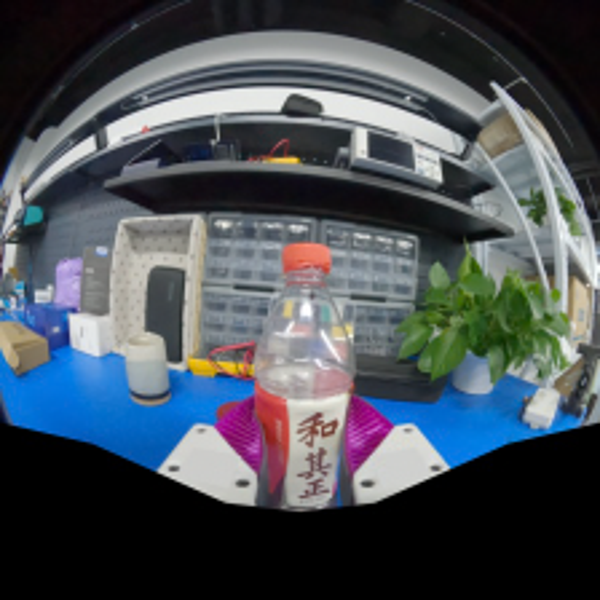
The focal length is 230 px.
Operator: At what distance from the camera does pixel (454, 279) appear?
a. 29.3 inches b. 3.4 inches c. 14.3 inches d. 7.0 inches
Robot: a
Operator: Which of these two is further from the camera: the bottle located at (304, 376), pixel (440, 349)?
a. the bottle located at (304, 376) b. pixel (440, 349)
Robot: b
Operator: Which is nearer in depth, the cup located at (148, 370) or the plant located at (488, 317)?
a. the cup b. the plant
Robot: a
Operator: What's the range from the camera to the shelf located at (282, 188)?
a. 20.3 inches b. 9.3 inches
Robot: a
